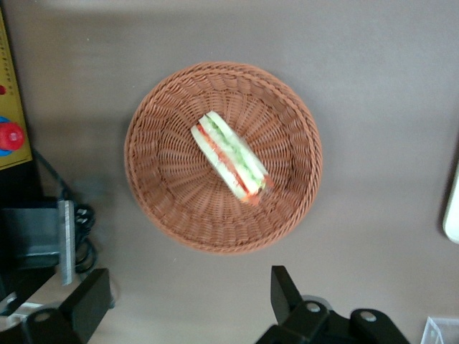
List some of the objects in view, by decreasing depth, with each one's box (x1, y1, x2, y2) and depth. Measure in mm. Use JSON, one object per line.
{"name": "brown wicker basket", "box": [125, 62, 322, 254], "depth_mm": 468}
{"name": "wrapped sandwich", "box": [191, 111, 273, 205], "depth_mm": 345}

